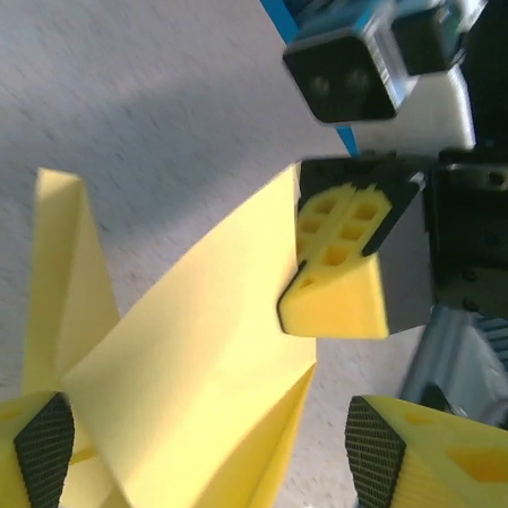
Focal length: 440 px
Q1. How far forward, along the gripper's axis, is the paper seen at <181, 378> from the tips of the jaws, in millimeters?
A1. Approx. 26 millimeters

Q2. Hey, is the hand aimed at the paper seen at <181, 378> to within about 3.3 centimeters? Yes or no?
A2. Yes

